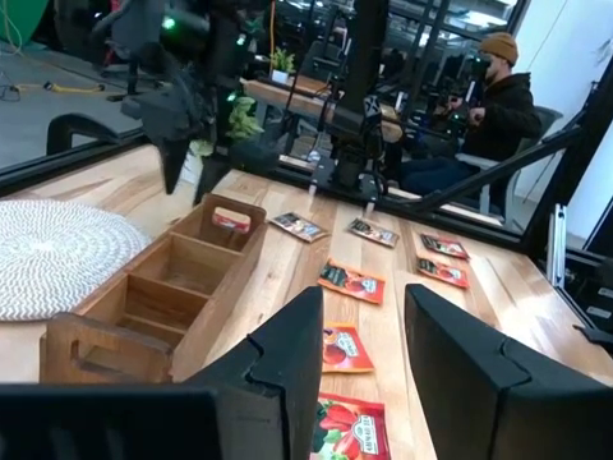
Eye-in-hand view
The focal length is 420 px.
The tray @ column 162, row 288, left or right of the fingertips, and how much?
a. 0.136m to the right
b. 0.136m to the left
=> b. 0.136m to the left
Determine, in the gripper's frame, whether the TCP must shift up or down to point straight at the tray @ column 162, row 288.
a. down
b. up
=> a. down
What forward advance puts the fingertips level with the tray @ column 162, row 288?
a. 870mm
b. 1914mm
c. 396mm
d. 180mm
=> d. 180mm
